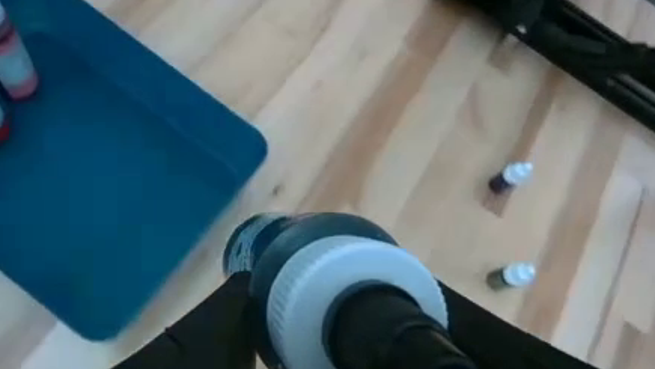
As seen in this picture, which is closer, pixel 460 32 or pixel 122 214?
pixel 122 214

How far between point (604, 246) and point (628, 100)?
18.3 centimetres

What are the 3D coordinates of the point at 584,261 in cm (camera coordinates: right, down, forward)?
(25.1, 7.6, 49.3)

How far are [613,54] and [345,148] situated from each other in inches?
12.64

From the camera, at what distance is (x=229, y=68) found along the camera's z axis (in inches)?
18.03

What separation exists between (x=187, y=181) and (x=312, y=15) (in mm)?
225

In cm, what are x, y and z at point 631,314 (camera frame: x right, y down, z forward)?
(29.3, 12.6, 48.6)

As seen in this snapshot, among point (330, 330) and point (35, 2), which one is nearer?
point (330, 330)

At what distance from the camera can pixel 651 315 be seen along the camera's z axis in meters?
0.49

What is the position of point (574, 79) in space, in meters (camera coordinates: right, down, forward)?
(0.280, -0.119, 0.584)

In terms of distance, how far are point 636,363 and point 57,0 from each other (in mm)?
598

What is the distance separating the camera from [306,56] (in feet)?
1.61

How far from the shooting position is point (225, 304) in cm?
8.4

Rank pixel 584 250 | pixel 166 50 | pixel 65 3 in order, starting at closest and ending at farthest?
pixel 65 3, pixel 166 50, pixel 584 250

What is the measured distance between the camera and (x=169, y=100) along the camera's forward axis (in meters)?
0.39

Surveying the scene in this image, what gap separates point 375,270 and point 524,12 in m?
0.55

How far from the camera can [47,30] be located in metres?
0.41

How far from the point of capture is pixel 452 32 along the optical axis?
0.56 metres

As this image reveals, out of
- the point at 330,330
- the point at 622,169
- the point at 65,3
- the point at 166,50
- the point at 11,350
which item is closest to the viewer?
the point at 330,330

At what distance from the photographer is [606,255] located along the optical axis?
0.50 meters

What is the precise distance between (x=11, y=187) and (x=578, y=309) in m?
0.51

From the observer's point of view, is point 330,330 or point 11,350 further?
point 11,350

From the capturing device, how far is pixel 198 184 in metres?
0.41
